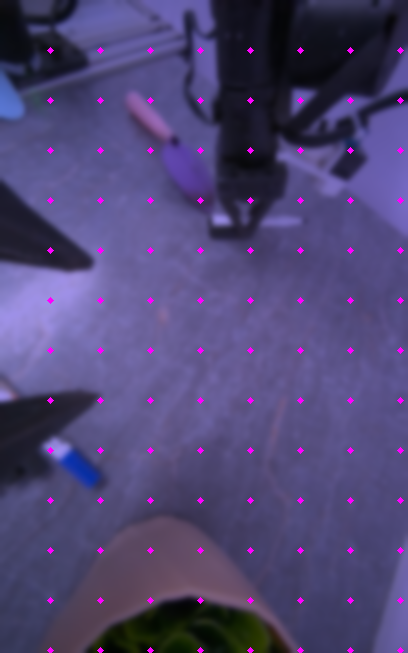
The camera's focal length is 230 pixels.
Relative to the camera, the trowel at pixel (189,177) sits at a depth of 0.317 m.
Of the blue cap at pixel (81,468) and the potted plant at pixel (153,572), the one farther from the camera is the blue cap.
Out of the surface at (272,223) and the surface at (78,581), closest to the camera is the surface at (78,581).
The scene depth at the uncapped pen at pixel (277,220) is 0.308 m.
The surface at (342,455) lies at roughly 0.269 m from the camera.
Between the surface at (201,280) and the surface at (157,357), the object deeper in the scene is the surface at (201,280).
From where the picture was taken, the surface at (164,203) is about 0.320 m away.
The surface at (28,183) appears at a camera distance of 0.280 m.
